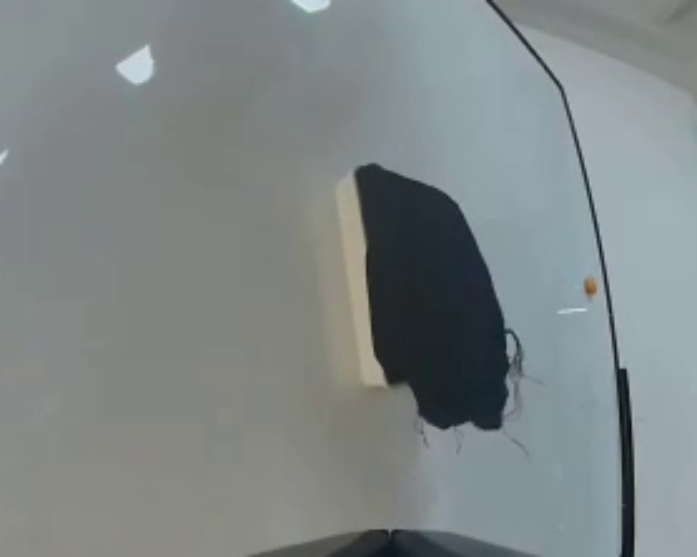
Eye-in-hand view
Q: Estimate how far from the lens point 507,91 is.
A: 18.4 in
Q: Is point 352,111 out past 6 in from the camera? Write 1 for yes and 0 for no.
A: 1
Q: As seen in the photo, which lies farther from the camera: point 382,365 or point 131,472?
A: Point 382,365
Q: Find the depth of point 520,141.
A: 17.5 in
